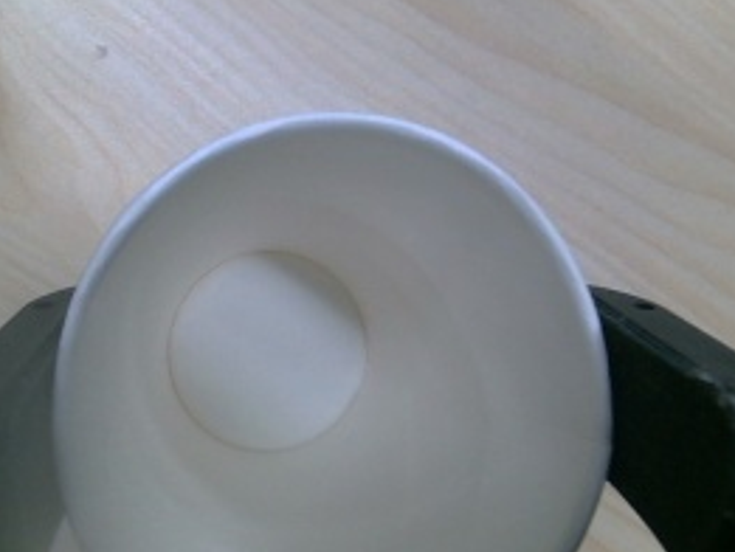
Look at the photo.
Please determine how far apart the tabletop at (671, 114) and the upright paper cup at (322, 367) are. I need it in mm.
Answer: 127 mm
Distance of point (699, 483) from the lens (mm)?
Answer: 75 mm
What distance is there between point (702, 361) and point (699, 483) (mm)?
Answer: 14 mm
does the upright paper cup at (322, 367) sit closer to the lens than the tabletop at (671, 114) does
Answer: yes
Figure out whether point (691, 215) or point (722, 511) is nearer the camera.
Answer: point (722, 511)
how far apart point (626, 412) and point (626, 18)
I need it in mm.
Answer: 145 mm
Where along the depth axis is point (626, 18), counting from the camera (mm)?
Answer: 190 mm
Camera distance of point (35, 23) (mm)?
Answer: 154 mm
